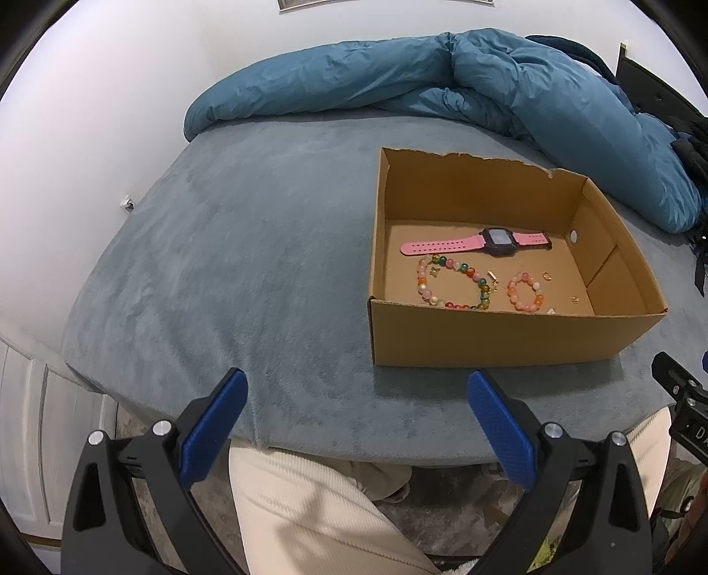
The depth at the rumpled teal duvet @ column 443, row 75 is 50 cm.
Measured point to point, the rumpled teal duvet @ column 443, row 75 and the pink-strapped watch @ column 476, row 242 are 54 cm apart.
The z-distance from the camera to the open cardboard box @ column 509, row 336 is 18 cm.
Looking at the spot at pixel column 548, row 132 and the spot at pixel column 382, row 379, what sits nearer the lens is the spot at pixel column 382, row 379.
